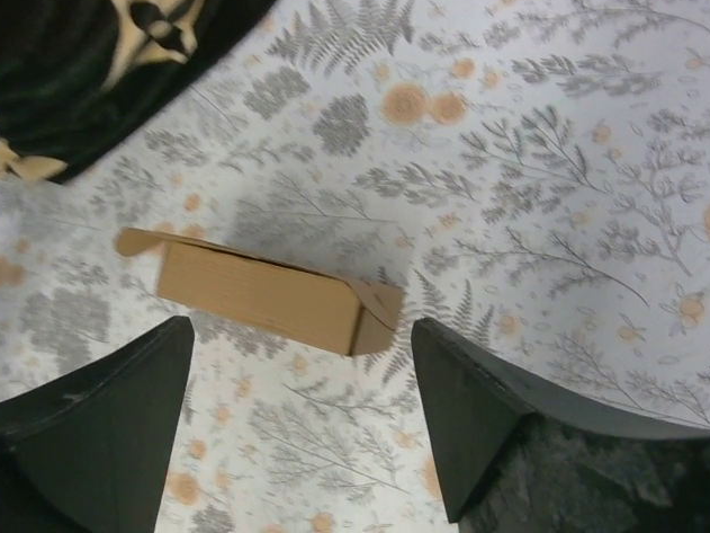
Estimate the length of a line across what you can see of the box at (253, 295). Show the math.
True span ≈ 5.1 cm
Opposite edges: (247, 324), (262, 258)
Apparent span = √((262 − 247)² + (324 − 258)²) = 68 px
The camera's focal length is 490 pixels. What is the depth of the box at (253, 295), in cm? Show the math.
Depth = focal length × true span ÷ apparent span = 490 × 5.1 ÷ 68 = 36.8 cm
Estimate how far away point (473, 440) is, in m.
0.095
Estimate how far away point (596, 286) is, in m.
0.352
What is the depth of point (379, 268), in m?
0.424
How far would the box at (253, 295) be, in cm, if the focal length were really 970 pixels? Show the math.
Depth = focal length × true span ÷ apparent span = 970 × 5.1 ÷ 68 = 72.8 cm
